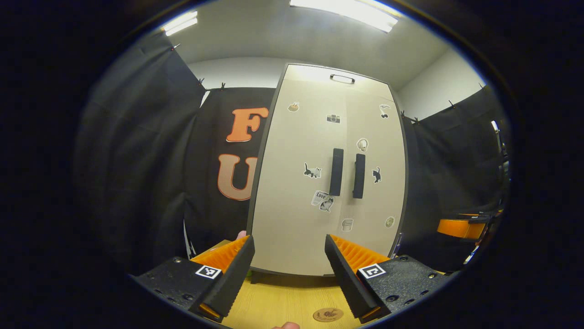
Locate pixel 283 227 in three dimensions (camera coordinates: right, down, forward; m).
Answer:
(-0.026, 0.213, 0.411)

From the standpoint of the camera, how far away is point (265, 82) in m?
1.245

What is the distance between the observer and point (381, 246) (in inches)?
14.71

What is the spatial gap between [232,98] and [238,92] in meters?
0.084

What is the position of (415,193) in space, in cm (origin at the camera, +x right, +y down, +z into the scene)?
(84.9, 21.8, 71.4)

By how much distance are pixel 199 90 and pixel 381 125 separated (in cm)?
125.8

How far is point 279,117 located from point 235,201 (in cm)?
71.6

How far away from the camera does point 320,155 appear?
0.450 meters

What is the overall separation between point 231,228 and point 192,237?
35.8 centimetres

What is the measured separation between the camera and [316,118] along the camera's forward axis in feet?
1.565

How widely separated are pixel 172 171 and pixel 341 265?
1020 millimetres

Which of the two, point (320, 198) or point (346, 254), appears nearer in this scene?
point (346, 254)

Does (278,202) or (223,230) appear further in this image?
(223,230)

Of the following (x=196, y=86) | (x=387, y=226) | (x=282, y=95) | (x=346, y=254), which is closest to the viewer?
(x=346, y=254)

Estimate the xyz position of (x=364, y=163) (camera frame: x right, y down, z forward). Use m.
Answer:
(0.232, -0.008, 0.425)

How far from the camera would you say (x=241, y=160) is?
935mm

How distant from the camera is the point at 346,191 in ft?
1.398

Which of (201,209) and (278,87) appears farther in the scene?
(201,209)

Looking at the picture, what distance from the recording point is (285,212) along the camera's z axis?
420mm

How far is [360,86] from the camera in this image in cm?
52.3

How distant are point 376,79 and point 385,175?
0.576 meters

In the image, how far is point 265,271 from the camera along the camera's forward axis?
1.243ft

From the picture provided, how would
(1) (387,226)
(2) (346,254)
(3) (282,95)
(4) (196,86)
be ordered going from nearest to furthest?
(2) (346,254) → (1) (387,226) → (3) (282,95) → (4) (196,86)
